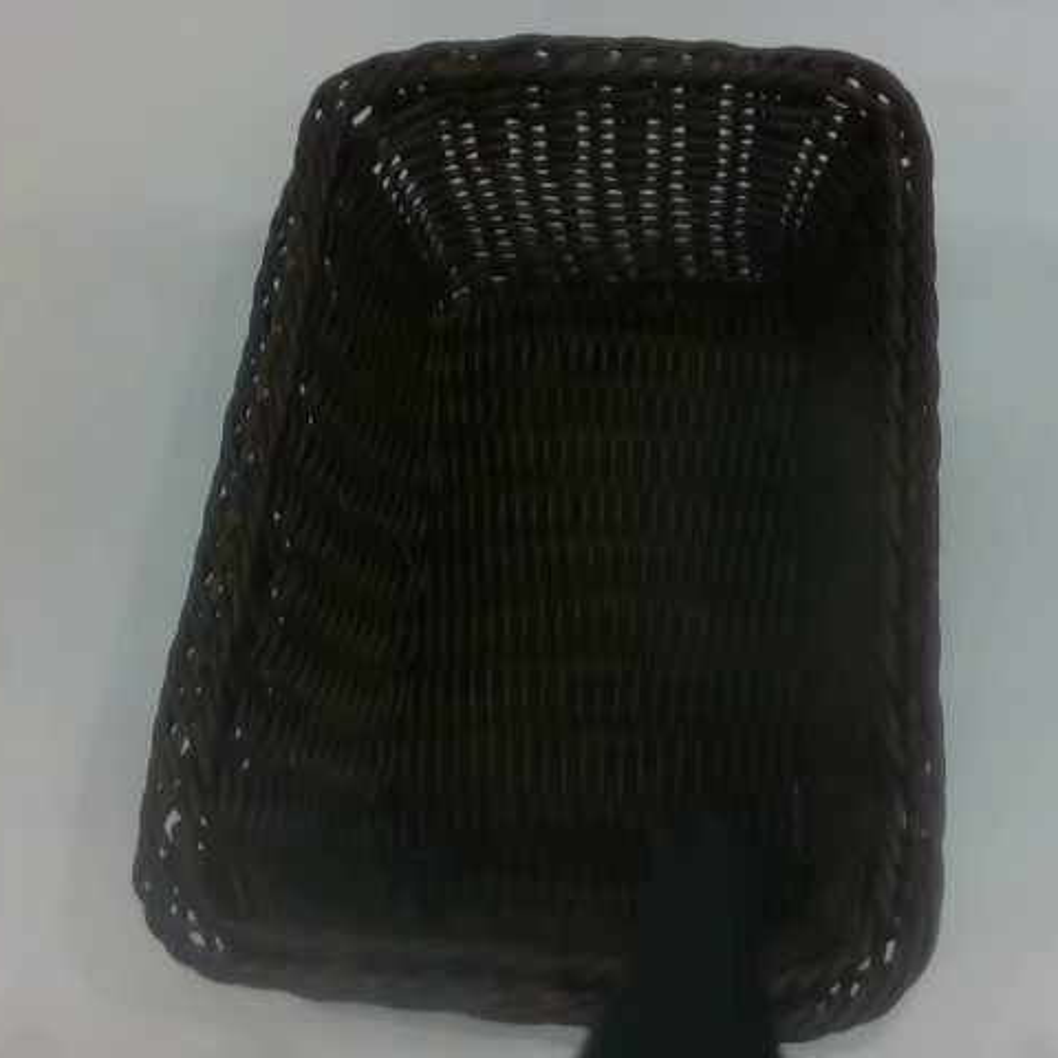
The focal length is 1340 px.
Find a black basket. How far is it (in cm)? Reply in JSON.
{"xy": [569, 596], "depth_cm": 44.2}
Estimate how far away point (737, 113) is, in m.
0.440
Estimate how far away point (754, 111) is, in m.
0.439
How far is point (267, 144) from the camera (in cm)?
56.5
